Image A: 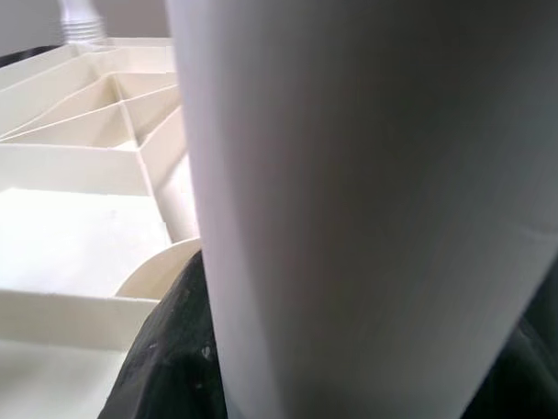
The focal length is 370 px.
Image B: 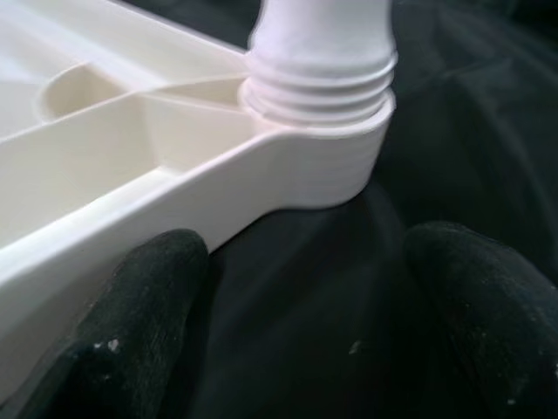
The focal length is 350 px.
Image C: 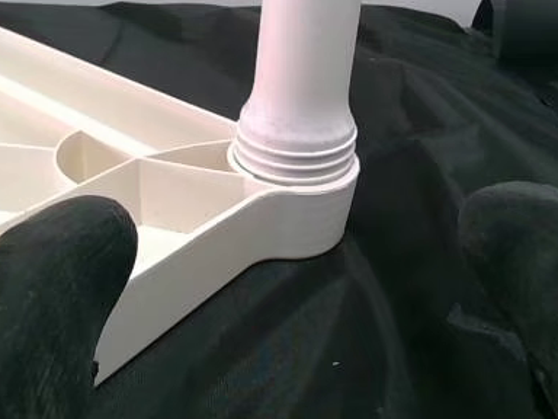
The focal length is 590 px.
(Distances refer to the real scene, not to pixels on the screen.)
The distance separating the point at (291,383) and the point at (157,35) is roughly 34.7 cm.
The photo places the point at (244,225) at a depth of 19.3 cm.
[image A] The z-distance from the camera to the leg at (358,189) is 4.8 cm.
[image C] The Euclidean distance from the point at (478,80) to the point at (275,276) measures 25.3 cm.
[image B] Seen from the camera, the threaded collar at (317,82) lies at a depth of 9.5 cm.
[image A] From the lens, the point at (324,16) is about 4.2 cm away.
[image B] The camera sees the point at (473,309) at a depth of 7.0 cm.
